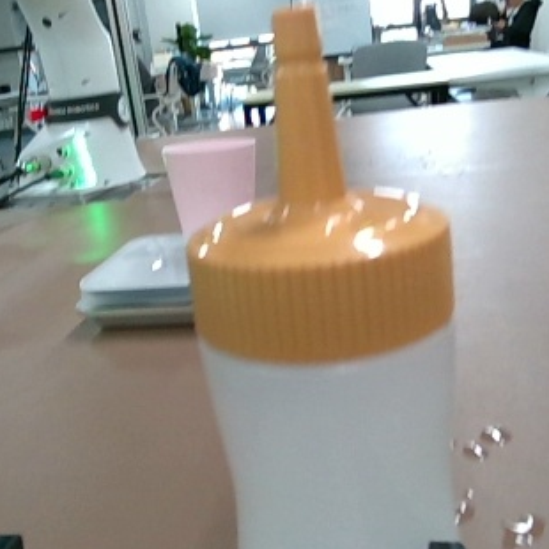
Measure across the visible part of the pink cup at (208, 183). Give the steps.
True size: about 6.6 cm
Opposite edges: (173, 193), (254, 171)
Size in pixels = sqrt((254 - 173)^2 + (193 - 171)^2) = 84 px
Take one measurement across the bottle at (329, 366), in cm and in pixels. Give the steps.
True size: about 4.1 cm
Opposite edges: (206, 373), (452, 361)
Size in pixels = sqrt((452 - 206)^2 + (373 - 361)^2) = 246 px
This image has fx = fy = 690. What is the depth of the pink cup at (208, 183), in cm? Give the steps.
Distance = focal length * true size / size in pixels = 690 * 6.6 / 84 = 54.2 cm
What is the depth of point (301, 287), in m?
0.10
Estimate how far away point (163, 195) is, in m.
1.01
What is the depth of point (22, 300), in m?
0.62
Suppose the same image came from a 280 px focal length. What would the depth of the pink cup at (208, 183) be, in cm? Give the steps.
Distance = focal length * true size / size in pixels = 280 * 6.6 / 84 = 22.0 cm
